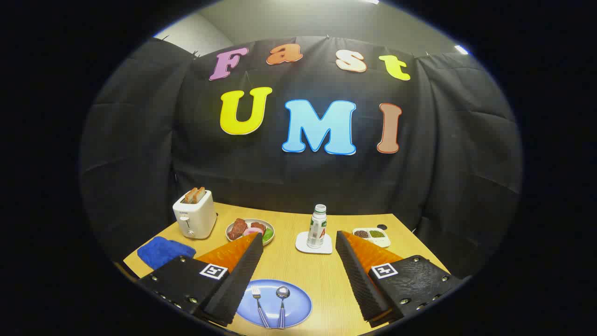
camera proximity the bottle at (318, 227) vs the small white dish at (373, 236): bottle
closest between the white toaster at (195, 216) and point (207, 199): white toaster at (195, 216)
the wooden table at (322, 273) depth from viewpoint (m): 0.365
farther from viewpoint point (261, 138) vs point (206, 217): point (261, 138)
point (278, 245) distance from viewpoint (m): 0.503
